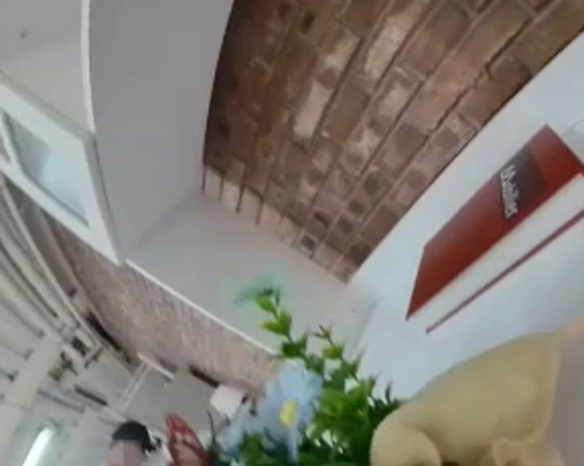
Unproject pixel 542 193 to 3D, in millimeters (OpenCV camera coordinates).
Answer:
(205, -47, 208)

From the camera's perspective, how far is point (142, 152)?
541 mm

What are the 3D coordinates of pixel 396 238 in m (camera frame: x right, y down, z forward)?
(0.191, 0.005, 0.556)

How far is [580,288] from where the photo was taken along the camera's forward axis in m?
0.146

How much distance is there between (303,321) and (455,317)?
0.401 m

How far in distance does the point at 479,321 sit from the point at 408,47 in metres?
0.422

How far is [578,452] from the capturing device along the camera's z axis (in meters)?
0.077

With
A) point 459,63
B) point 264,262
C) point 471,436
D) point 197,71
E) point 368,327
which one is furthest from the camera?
point 264,262

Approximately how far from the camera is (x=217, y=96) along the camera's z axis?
693mm

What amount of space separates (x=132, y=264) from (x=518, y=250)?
672 millimetres

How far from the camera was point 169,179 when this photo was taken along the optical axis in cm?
66.1

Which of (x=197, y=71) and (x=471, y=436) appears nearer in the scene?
(x=471, y=436)

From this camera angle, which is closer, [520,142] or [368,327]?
[520,142]

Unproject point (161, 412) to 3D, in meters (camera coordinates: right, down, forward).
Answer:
(-1.097, 1.288, 2.180)

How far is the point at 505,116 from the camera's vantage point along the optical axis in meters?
0.343

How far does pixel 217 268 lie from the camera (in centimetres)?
68.1

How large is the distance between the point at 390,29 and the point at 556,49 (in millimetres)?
242

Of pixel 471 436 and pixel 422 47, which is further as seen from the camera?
pixel 422 47

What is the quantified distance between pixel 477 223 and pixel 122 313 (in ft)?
8.627

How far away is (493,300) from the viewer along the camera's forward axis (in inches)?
9.56

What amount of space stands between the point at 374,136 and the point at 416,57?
0.516 feet

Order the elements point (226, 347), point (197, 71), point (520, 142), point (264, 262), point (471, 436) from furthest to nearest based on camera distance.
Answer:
point (226, 347), point (264, 262), point (197, 71), point (520, 142), point (471, 436)

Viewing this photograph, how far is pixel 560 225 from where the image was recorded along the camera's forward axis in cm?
20.1
